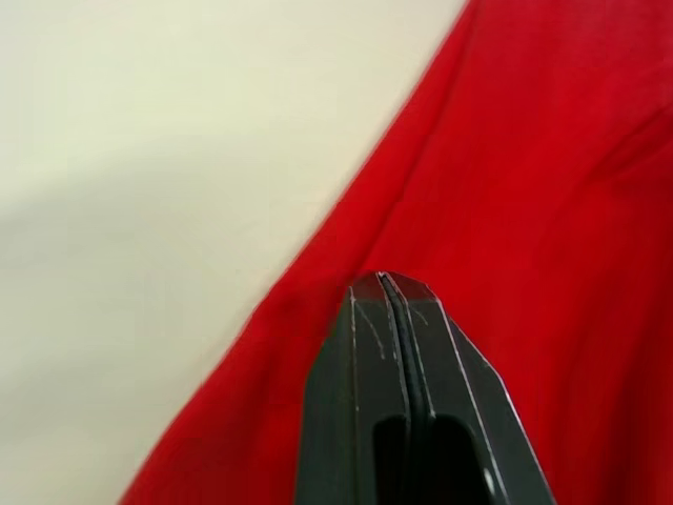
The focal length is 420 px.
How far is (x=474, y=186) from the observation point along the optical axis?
0.117m

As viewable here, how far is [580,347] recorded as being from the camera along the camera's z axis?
98mm

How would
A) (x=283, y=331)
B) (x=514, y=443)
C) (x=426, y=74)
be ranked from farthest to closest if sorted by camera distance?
1. (x=426, y=74)
2. (x=283, y=331)
3. (x=514, y=443)

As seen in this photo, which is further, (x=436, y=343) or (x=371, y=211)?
(x=371, y=211)

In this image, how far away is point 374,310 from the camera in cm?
6.9

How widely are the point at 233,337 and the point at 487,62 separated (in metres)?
0.118

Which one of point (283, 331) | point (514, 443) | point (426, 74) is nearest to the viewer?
point (514, 443)

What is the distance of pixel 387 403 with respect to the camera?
57 mm

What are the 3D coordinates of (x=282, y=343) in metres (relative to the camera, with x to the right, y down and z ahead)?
(-0.012, 0.021, 0.093)

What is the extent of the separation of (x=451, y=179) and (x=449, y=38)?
0.056 m

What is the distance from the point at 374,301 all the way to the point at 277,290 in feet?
0.111

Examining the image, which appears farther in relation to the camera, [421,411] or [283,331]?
[283,331]

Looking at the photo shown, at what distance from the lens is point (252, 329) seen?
0.094 m

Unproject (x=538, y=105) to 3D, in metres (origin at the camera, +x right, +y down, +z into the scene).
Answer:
(0.064, -0.046, 0.130)

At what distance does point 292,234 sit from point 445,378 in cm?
6.1

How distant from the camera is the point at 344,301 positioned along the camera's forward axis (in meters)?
0.076

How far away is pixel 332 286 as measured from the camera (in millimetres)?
100

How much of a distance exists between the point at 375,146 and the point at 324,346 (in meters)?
0.066

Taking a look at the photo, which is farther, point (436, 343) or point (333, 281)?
point (333, 281)

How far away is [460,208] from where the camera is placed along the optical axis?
4.46 inches

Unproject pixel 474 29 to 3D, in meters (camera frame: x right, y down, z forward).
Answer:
(0.047, -0.076, 0.141)

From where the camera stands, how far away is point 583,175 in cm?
12.1
